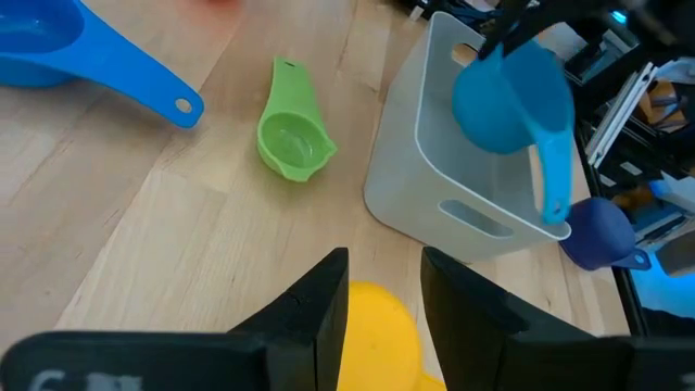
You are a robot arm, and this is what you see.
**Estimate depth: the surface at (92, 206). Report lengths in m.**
Around 0.189 m.

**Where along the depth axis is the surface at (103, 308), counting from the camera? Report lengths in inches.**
Looks like 6.7 in.

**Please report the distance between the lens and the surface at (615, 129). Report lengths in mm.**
Approximately 497 mm.

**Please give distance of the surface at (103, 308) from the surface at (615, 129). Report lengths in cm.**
Roughly 61.7 cm.

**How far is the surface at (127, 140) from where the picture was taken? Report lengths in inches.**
Looks like 8.5 in.

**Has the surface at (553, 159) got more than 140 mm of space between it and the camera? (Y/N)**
Y

